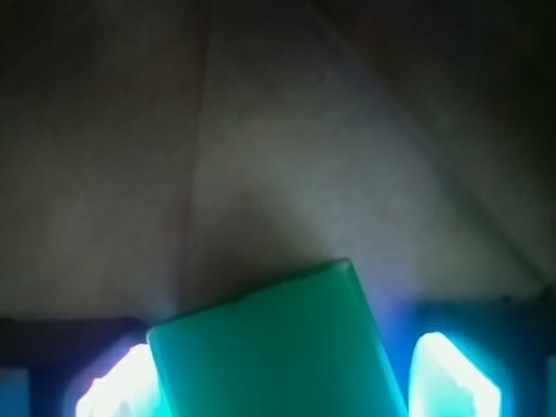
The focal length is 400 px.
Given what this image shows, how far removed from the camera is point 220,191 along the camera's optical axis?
7.8 cm

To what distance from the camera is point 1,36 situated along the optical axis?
78 millimetres

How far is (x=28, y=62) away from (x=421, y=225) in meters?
0.087

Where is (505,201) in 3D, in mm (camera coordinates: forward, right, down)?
(77, 45, -1)

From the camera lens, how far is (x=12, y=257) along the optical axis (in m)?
0.079

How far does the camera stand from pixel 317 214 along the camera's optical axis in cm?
7.8

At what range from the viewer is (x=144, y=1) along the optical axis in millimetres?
78

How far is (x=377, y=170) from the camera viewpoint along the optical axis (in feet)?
0.253

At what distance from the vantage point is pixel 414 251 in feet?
0.255

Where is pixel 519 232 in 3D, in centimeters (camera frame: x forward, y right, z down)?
(7.7, 4.8, 0.5)

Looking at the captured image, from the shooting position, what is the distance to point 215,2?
3.06 inches

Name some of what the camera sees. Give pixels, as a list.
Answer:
- green block (286, 386)
